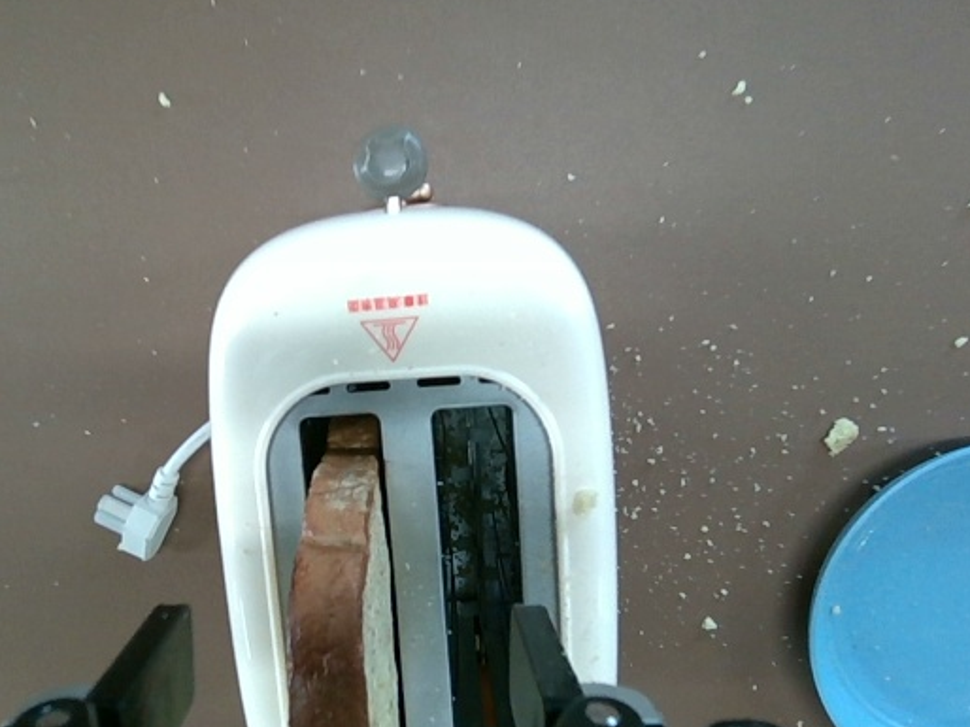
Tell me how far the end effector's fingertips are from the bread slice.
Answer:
0.004 m
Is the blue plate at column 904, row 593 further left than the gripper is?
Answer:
no
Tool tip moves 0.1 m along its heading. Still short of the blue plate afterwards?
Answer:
yes
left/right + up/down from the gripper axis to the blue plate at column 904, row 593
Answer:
right by 0.279 m; down by 0.082 m
